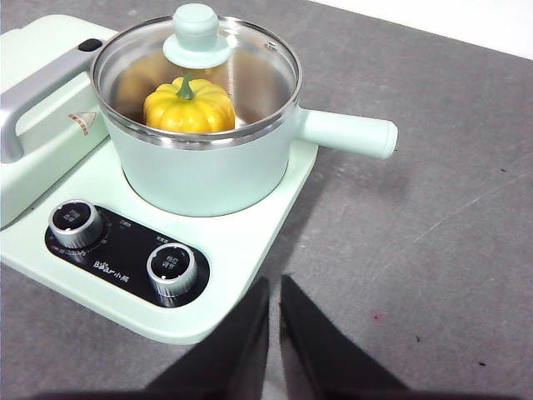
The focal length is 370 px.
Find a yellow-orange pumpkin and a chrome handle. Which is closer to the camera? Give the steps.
Yellow-orange pumpkin: at (189, 107), depth ≈ 32.0 cm
Chrome handle: at (33, 95), depth ≈ 28.7 cm
Compare the depths: 28.7 < 32.0
Closer to the camera: chrome handle
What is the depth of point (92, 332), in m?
0.304
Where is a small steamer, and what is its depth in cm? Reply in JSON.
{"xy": [209, 171], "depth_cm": 27.1}
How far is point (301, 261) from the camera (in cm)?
35.9
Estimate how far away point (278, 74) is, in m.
0.317
